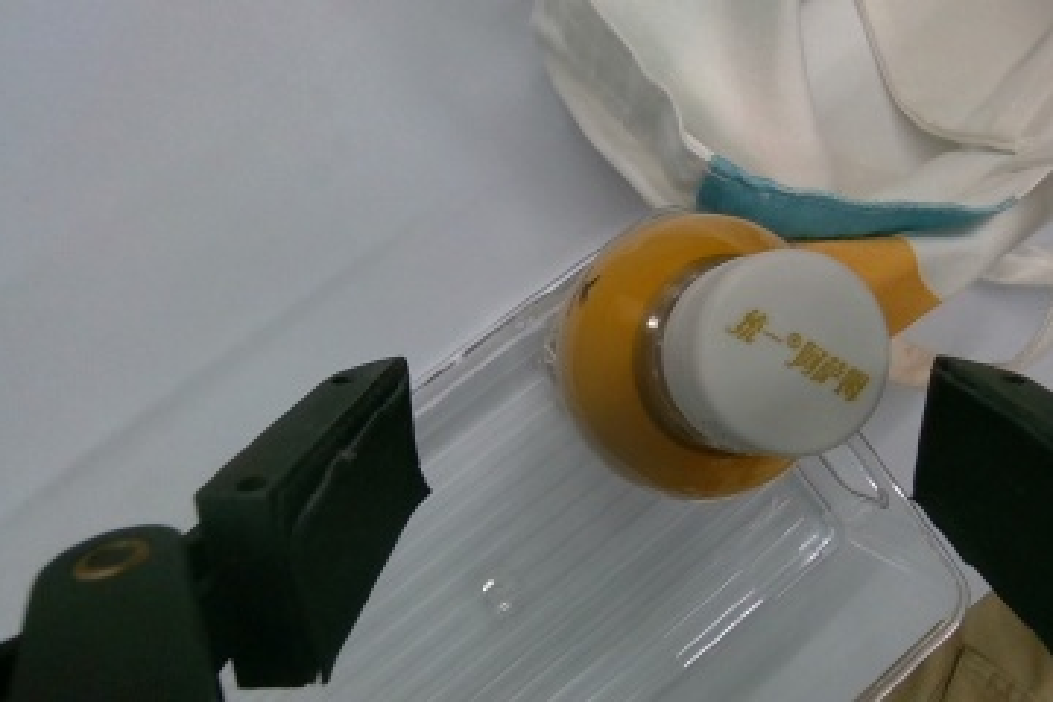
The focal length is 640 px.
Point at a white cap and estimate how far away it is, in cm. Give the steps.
Pixel: (779, 364)
Endpoints: (770, 250), (770, 454)
Size in pixels = 454 − 250 = 204 px
Real size ≈ 2.9 cm
Depth = focal length × real size ÷ size in pixels = 640 × 2.9 ÷ 204 = 9.1 cm
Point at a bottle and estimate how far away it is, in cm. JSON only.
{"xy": [612, 375], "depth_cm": 11.9}
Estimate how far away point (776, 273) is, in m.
0.089
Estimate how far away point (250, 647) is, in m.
0.067
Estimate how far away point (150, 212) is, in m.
0.235
